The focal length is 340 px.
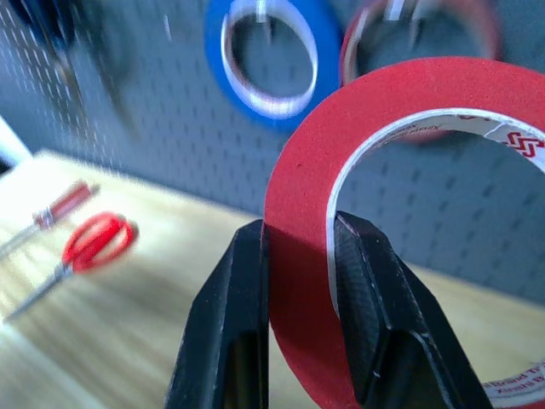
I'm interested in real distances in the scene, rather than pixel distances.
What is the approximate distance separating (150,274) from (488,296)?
343 millimetres

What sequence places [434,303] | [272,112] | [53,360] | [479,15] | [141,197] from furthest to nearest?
[141,197], [53,360], [272,112], [479,15], [434,303]

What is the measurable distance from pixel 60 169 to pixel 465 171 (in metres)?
0.637

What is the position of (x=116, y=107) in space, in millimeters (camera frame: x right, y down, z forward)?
(-193, -119, 422)

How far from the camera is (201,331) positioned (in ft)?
0.201

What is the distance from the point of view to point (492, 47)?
17.2 centimetres

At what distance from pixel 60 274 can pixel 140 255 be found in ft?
0.324

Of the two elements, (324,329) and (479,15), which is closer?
(324,329)

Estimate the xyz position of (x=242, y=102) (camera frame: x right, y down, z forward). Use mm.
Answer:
(-23, -84, 283)

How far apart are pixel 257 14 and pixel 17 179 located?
0.594 m

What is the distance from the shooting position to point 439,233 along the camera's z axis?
0.283m

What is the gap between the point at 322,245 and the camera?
8.9cm

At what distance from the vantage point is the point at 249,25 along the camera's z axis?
0.786ft

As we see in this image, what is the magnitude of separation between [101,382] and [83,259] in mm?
162

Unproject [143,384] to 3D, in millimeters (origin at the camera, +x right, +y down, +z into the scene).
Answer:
(-111, 161, 293)

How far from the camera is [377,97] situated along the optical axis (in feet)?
0.320

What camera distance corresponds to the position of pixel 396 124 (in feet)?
0.315

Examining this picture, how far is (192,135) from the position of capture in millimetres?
378

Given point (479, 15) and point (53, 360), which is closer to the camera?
point (479, 15)

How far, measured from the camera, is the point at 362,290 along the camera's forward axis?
0.067 meters

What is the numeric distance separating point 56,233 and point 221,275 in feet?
1.609

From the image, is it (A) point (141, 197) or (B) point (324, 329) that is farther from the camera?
(A) point (141, 197)

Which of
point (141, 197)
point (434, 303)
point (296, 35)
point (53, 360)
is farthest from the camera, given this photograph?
point (141, 197)
